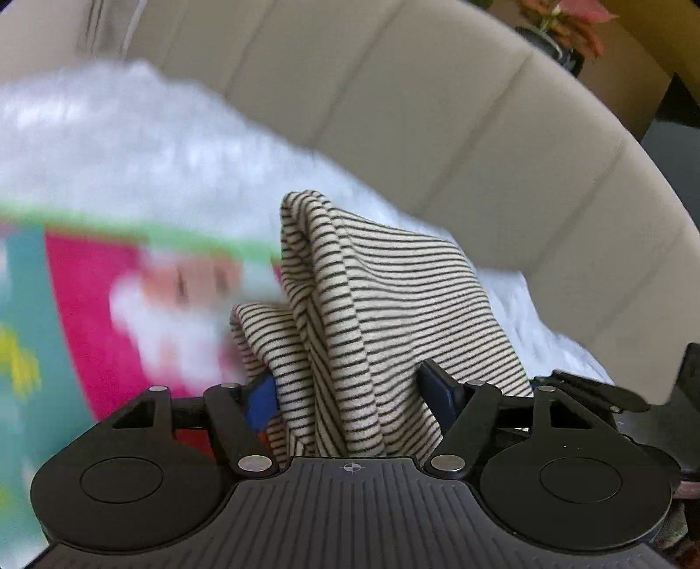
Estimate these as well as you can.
What distance is the surface at [328, 413] from the camera at, in cm?
Answer: About 11.9 centimeters.
how far is it the surface at [601, 349] to the surface at [111, 121]
Use cm.
Answer: I'd say 79.8 centimeters.
Give me the range from the camera to the surface at [111, 121]. Use cm.
Answer: Looks like 26.7 centimeters.
70 centimeters — is the surface at [540, 287] closer than that to the camera?
Answer: Yes
What depth does the camera see the surface at [99, 161] at, in cm?
Answer: 21.8 centimeters, roughly.
What depth does the camera see the surface at [367, 423] at, in cm?
Answer: It's 11.1 centimeters away.
Camera distance of the surface at [601, 349], in cm?
Answer: Maybe 43.5 centimeters.
Work out how far the surface at [540, 287] is from the surface at [367, 423]. Use cm.
Answer: roughly 42.7 centimeters
